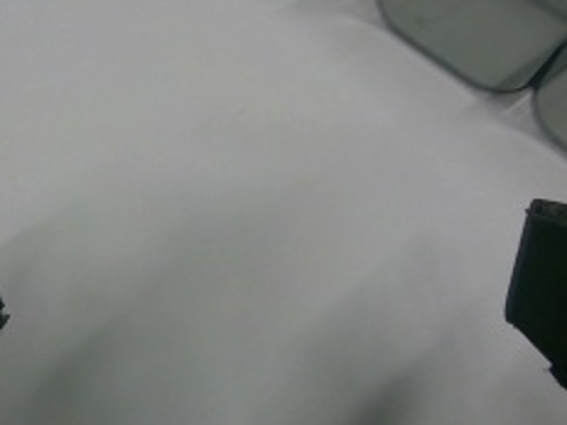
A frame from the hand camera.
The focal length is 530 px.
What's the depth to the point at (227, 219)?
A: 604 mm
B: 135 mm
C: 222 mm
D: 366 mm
B
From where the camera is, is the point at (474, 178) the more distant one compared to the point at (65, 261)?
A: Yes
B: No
A
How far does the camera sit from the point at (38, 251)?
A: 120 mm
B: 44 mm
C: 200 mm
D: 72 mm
A
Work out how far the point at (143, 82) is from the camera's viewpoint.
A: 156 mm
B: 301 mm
A
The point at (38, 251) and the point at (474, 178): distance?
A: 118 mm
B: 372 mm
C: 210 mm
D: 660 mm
A
